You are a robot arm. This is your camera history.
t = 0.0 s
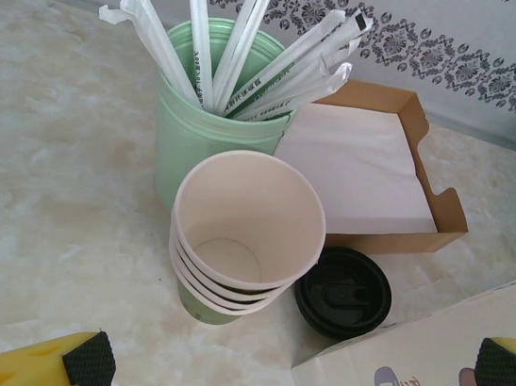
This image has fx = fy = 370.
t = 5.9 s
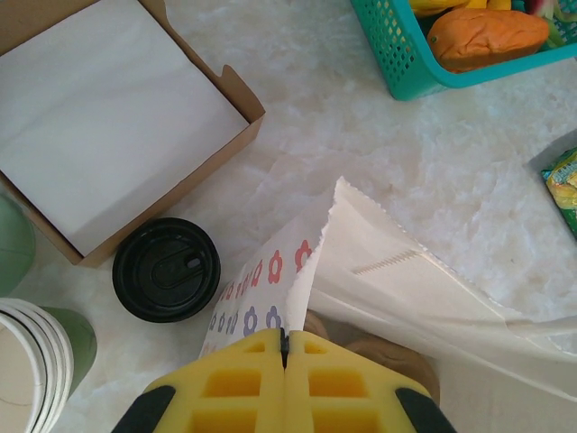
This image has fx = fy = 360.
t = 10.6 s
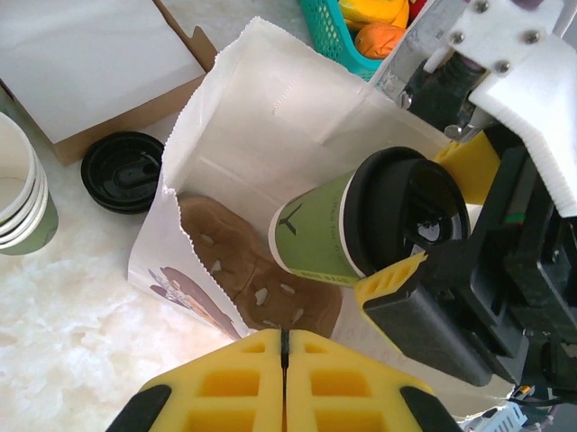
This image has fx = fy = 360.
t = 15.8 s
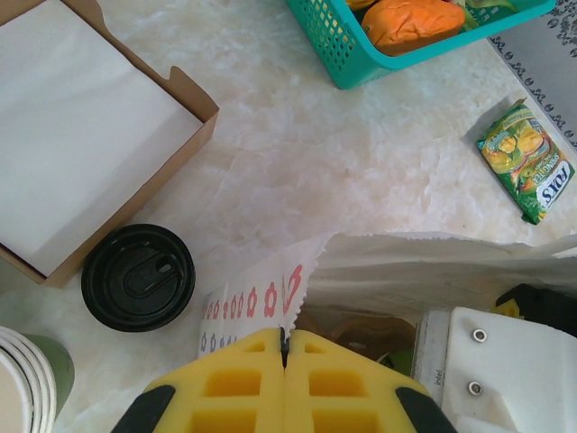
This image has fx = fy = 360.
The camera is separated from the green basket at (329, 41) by 410 mm.
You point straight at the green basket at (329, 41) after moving 51 mm to the right and 78 mm up.
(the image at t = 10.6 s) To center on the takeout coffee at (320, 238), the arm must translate right.
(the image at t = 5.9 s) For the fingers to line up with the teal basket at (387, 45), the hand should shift 113 mm to the right.
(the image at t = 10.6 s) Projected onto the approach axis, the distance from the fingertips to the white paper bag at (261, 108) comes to 171 mm.
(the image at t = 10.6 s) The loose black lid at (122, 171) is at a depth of 377 mm.
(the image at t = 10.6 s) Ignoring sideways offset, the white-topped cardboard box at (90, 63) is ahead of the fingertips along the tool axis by 365 mm.
